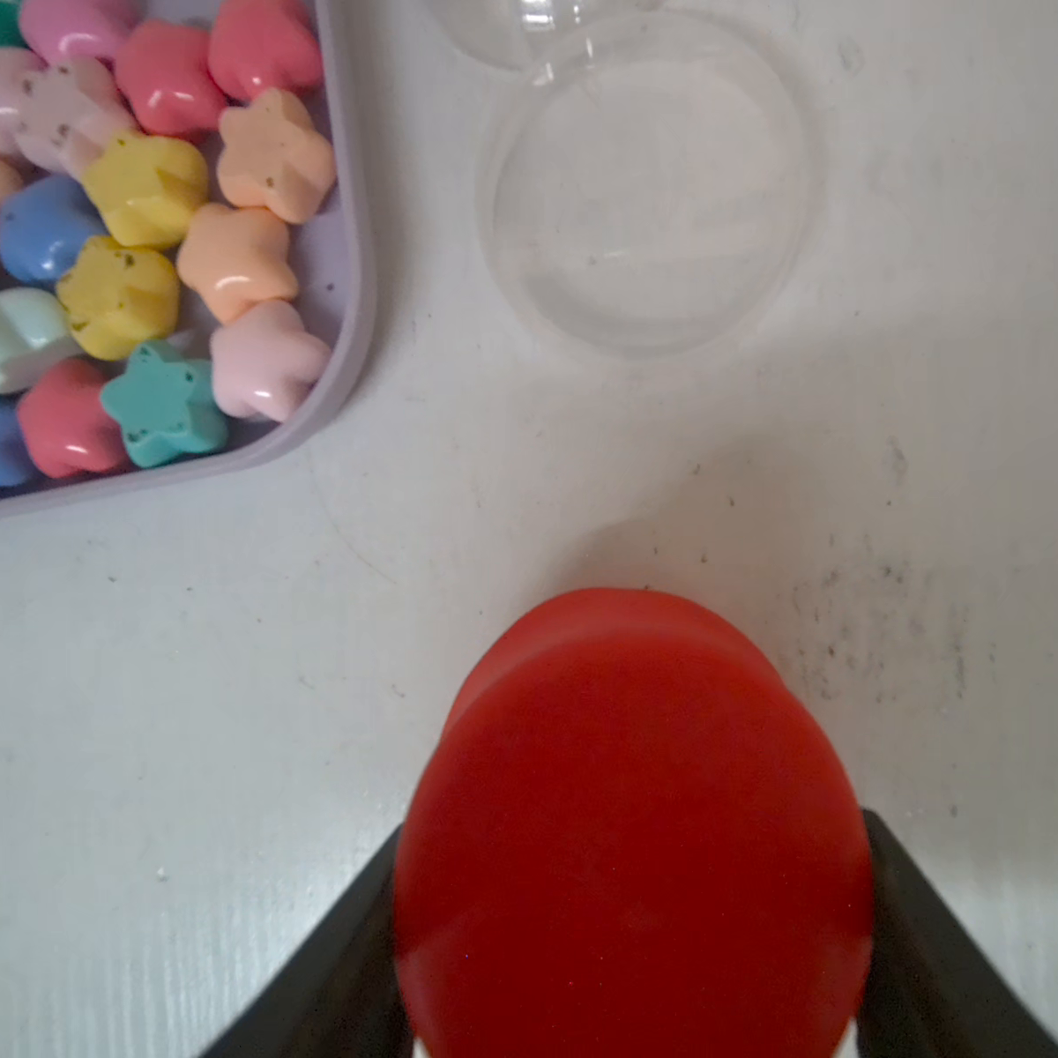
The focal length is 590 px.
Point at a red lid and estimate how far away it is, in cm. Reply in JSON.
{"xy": [634, 868], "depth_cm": 6.9}
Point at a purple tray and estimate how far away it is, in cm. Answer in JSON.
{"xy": [329, 244], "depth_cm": 13.4}
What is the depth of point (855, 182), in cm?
12.4
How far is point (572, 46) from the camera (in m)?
0.131
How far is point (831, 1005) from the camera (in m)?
0.069
